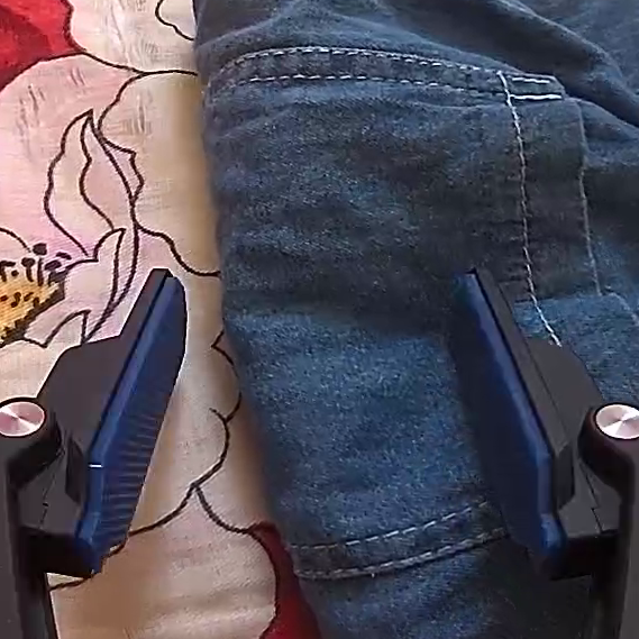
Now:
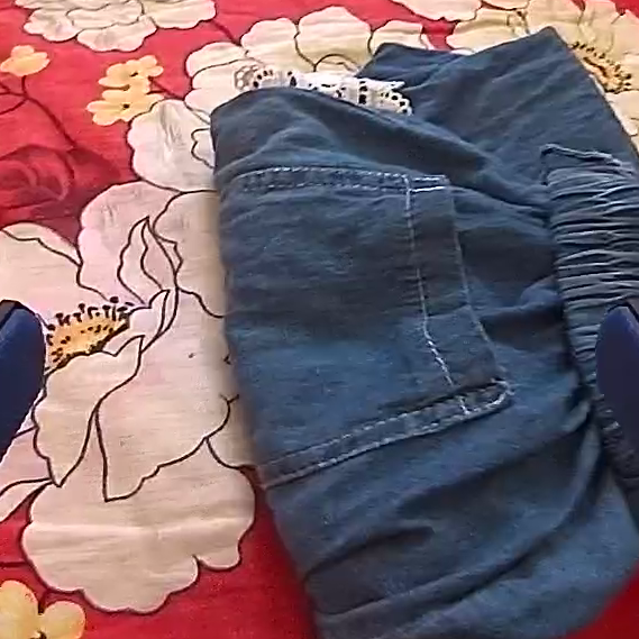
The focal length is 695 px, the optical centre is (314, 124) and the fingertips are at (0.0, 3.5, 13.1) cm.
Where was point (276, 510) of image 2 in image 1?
[325, 617]
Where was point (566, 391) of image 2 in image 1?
out of view
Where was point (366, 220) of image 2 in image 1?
[455, 146]
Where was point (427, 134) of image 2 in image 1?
[518, 11]
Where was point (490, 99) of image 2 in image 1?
out of view
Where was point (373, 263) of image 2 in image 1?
[462, 215]
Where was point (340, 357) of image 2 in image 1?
[416, 368]
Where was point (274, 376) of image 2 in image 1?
[318, 404]
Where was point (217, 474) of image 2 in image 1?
[217, 544]
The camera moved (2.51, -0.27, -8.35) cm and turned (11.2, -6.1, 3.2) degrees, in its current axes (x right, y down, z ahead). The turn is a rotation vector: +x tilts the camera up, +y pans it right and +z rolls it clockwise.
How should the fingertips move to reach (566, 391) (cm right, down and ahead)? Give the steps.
In image 1: out of view, so can't triangulate
Depth: about 16.4 cm
Right of the camera: about 6.6 cm
Down from the camera: about 7.0 cm
Offset = (right, down, depth) - fingertips = (6.6, 7.0, 16.4) - (0.0, 3.5, 13.1) = (6.6, 3.5, 3.3) cm
Would closing now pinch that exact spot? no
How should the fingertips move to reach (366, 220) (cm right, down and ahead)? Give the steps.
In image 1: (455, 146)
Lens distortion: small
Corrected for the turn = (455, 146) rotated by (-11.2, 6.1, -3.2) degrees = (544, 277)
Shift in x = 544 - 366 = 178 px
Pixels from centre = 544 - 314 = 230 px
Depth = (focal length * move right - pixels from centre * move ahead) / shift = (695 * 2.51 - 230 * (-8.35)) / 178 = (1744.45 - (-1920.5)) / 178 = 3664.95 / 178 = 20.6 cm
Right of the camera = (x - centre x) * depth / focal length = (366 - 314) * 20.6 / 695 = 1.5 cm
Down from the camera = (y - centre y) * depth / focal length = (220 - 124) * 20.6 / 695 = 2.8 cm
Offset = (right, down, depth) - fingertips = (1.5, 2.8, 20.6) - (0.0, 3.5, 13.1) = (1.5, -0.7, 7.5) cm
Would closing now pinch that exact spot? no
